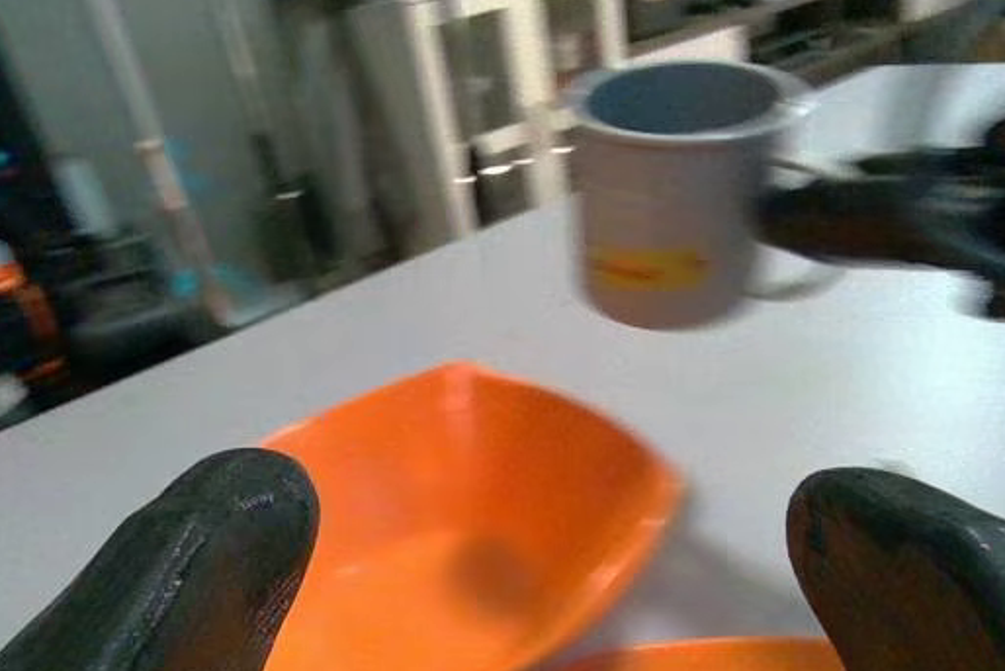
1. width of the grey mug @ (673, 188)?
6.6 centimeters.
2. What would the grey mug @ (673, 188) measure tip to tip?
10.3 centimeters.
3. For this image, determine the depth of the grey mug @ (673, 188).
26.5 centimeters.
